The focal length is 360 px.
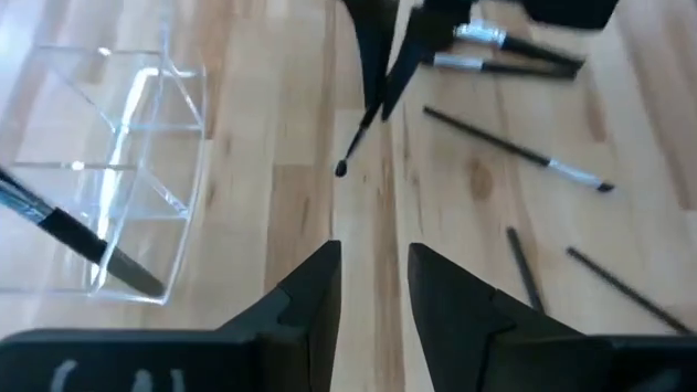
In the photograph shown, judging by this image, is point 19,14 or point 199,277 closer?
point 199,277

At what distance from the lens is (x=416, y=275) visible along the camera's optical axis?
96mm

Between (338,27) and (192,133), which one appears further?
(338,27)

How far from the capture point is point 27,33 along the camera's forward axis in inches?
11.17

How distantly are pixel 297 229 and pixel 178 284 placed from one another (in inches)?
3.23

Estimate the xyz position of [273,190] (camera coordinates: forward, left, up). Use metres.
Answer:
(0.251, 0.053, 0.004)

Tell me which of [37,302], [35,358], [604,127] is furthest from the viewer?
[604,127]

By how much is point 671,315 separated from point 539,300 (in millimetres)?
92

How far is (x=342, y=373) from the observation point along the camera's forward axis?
0.695 feet

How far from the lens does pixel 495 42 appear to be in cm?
30.7

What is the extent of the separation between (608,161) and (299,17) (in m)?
0.279

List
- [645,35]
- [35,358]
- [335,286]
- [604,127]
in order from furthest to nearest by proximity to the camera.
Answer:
[645,35] → [604,127] → [335,286] → [35,358]

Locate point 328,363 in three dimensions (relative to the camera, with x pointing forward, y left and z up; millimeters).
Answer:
(80, 5, -38)

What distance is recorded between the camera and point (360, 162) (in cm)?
26.3

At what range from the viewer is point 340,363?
21.4 centimetres

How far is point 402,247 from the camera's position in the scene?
0.794ft

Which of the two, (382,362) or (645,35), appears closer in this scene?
(382,362)

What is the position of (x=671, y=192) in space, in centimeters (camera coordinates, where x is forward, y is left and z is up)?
(27.2, -24.8, 0.3)

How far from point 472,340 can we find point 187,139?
0.817 feet

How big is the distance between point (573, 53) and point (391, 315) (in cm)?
28.1

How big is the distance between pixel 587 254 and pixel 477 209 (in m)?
0.082

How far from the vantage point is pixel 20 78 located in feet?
0.882

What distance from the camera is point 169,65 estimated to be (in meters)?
0.282
